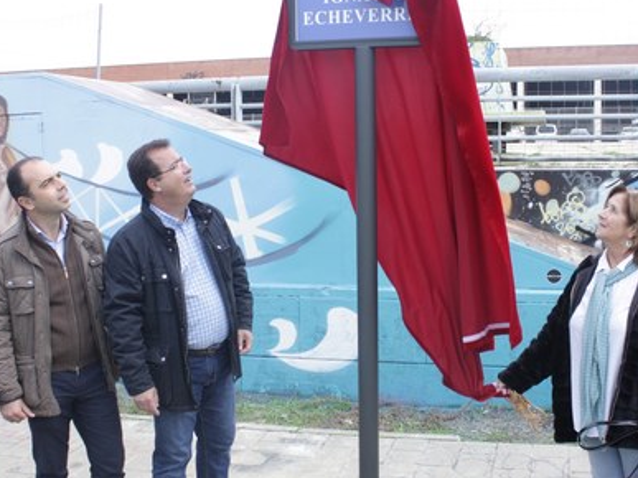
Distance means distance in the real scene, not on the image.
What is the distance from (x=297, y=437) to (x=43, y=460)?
2.34 m

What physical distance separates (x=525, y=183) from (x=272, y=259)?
214 cm

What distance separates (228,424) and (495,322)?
1.70 meters

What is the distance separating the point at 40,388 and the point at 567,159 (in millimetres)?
5284

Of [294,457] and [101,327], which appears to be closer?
[101,327]

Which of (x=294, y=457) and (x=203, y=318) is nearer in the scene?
(x=203, y=318)

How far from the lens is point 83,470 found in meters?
5.15

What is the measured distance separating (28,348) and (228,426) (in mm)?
894

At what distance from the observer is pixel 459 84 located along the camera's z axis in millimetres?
2169

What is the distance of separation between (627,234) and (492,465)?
7.66 ft

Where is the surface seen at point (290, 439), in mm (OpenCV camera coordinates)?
(-184, 1320, 5640)

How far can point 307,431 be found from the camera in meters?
5.79

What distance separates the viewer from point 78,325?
3563mm

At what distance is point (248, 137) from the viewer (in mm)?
7078

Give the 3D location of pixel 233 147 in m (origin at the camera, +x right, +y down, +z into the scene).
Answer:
(-0.68, -0.72, 6.78)

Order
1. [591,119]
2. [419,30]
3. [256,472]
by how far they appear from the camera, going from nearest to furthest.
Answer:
[419,30] < [256,472] < [591,119]

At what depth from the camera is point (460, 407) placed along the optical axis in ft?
20.5

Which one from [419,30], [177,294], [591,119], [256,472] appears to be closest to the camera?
[419,30]

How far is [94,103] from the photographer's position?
7147mm

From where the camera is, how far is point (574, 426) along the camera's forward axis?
332 centimetres

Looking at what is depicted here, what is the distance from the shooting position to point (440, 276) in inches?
96.1

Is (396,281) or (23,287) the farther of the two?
(23,287)

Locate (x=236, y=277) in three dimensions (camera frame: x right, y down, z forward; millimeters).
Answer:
(-367, 173, 3826)
